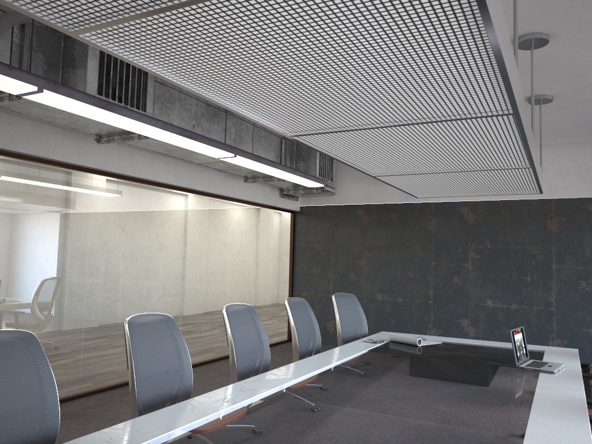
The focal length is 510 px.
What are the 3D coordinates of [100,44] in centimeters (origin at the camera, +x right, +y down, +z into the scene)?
(-73, -67, 193)

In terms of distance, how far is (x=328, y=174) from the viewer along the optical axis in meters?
7.83

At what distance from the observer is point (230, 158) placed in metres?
4.81

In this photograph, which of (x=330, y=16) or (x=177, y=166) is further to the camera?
(x=177, y=166)

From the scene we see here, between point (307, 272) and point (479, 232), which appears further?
point (307, 272)

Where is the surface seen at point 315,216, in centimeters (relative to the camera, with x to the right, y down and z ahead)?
(37, -10, 954)

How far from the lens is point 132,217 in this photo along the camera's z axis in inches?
241

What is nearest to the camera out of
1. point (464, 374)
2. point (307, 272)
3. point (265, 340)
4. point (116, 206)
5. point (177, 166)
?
point (464, 374)

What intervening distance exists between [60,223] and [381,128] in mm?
3713

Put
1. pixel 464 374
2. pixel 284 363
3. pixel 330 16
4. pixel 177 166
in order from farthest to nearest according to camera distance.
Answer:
1. pixel 284 363
2. pixel 177 166
3. pixel 464 374
4. pixel 330 16

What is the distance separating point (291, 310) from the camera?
454 centimetres

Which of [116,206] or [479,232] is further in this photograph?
[479,232]

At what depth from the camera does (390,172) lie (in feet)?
15.0

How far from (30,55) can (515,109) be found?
276cm

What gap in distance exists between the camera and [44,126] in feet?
16.2

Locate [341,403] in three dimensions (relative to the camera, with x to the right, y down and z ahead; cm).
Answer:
(24, 98, 277)

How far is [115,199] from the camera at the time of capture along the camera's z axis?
5.89 meters

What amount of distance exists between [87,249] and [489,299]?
5.91 meters

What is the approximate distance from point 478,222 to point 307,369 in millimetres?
5512

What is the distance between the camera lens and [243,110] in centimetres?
278

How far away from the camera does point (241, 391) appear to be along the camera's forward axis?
295 cm

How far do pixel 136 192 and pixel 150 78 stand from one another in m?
2.11

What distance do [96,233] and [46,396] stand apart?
357 centimetres
